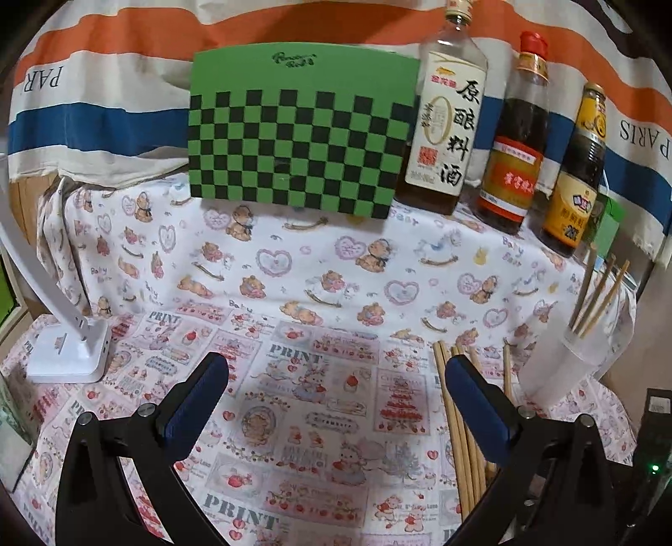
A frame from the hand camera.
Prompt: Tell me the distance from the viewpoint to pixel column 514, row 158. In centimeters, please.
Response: 19.7

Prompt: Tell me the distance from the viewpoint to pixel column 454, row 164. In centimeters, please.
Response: 21.1

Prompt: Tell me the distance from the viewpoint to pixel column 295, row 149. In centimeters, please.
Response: 17.0

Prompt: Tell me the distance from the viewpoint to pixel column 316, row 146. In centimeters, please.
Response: 16.9

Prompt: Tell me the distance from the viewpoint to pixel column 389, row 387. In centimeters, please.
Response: 23.3

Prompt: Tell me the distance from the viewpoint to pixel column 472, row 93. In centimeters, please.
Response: 16.7

